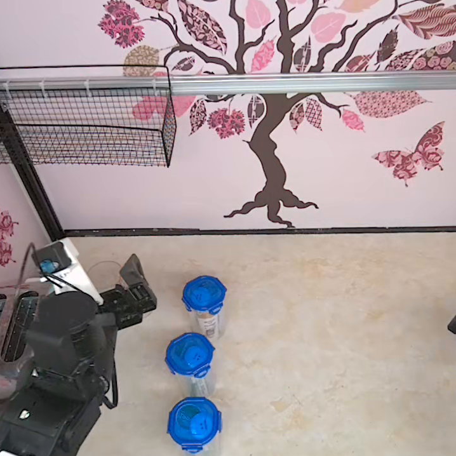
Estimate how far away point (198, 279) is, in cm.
95.5
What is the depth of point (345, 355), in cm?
99.7
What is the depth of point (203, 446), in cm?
74.1
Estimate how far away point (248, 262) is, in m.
1.177
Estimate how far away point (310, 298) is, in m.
1.106
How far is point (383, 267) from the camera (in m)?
1.162
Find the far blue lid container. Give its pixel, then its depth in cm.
(206, 296), 92.2 cm
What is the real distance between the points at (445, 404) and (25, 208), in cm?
106.3
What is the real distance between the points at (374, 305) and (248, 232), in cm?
38.8
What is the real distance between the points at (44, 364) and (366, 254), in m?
0.890
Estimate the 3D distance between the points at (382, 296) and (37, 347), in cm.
82.6
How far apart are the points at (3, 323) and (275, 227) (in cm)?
70.9
